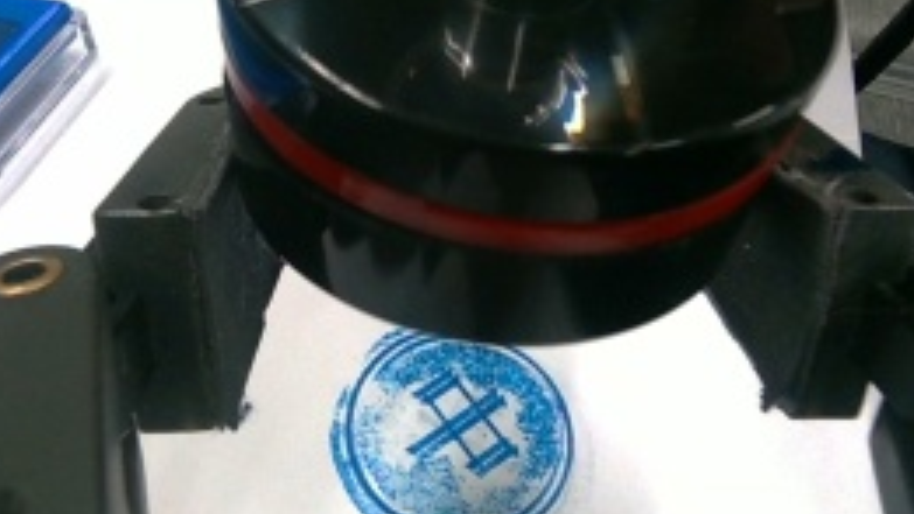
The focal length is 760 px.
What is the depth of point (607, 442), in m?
0.137
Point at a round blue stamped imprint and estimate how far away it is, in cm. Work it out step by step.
Location: (449, 435)
Endpoints: (335, 427), (570, 466)
Size in pixels = sqrt((570 - 335)^2 + (466 - 427)^2) = 238 px
True size: about 4.2 cm
Depth = focal length * true size / size in pixels = 760 * 4.2 / 238 = 13.4 cm
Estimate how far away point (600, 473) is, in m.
0.134
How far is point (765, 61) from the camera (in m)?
0.061
